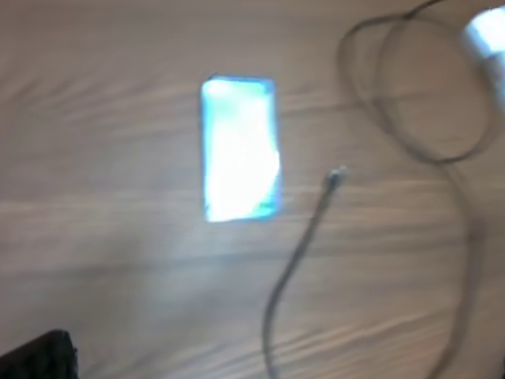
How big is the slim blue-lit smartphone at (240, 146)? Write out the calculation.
Physical span ~ 15.7 cm
Endpoints: (239, 78), (243, 218)
Apparent span = sqrt((243 - 239)**2 + (218 - 78)**2) = 140 px
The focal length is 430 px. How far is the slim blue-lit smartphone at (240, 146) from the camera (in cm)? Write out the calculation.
Depth = focal length * physical span / apparent span = 430 * 15.7 / 140 = 48.2 cm
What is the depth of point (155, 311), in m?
0.43
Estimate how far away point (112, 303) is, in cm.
42.2
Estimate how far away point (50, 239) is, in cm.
41.4
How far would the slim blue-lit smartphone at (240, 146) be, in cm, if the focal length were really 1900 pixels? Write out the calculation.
Depth = focal length * physical span / apparent span = 1900 * 15.7 / 140 = 213.1 cm
